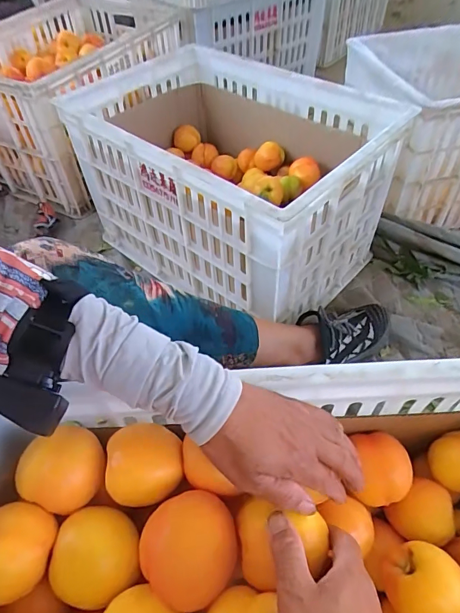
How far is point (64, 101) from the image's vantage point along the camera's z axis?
0.72m

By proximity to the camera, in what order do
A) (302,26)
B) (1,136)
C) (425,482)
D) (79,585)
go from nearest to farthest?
1. (79,585)
2. (425,482)
3. (1,136)
4. (302,26)

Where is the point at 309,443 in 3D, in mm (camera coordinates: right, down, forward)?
(59, 101, 302)

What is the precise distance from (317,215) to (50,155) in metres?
0.61

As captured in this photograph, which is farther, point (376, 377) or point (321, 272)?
point (321, 272)

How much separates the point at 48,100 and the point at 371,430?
750 millimetres

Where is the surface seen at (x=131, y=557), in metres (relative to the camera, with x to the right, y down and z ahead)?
(-0.076, 0.194, 0.316)

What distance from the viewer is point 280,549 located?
0.890 ft

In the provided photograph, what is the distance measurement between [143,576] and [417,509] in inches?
9.82

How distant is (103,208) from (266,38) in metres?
0.75

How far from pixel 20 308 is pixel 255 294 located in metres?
0.40

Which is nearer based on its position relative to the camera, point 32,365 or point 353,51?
point 32,365

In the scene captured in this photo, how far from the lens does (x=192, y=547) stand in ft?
0.95

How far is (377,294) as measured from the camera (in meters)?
0.78

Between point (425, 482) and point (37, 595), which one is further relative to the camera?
point (425, 482)

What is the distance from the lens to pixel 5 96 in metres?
0.81

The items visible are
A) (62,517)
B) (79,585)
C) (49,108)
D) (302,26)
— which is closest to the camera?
(79,585)

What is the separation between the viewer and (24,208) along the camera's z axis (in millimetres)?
1032

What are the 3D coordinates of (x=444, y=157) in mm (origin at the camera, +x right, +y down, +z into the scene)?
(376, -260, 716)

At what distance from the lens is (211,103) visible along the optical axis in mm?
877

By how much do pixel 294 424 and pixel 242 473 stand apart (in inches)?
2.09

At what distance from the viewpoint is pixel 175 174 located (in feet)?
1.88

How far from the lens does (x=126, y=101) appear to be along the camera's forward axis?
84.1 centimetres
